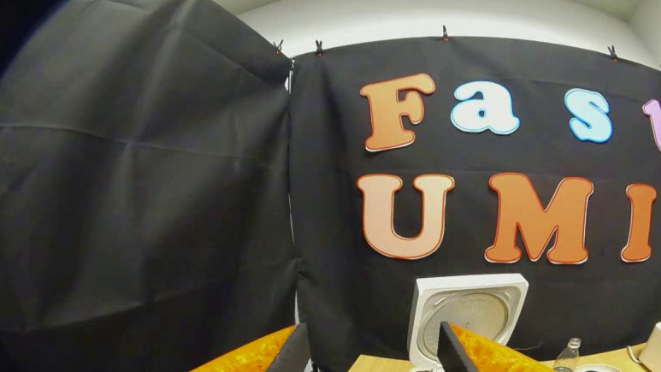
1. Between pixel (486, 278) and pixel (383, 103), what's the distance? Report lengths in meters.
roughly 0.782 meters
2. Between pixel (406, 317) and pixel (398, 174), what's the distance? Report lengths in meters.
roughly 0.568 meters
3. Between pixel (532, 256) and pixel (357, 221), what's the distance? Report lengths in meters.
roughly 0.620 meters
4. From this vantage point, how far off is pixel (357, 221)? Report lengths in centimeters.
It's about 97.0 centimeters away.
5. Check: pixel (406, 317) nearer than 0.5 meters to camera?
no
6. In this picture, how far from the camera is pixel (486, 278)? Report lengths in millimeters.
Pixel (486, 278) sits about 418 millimeters away.
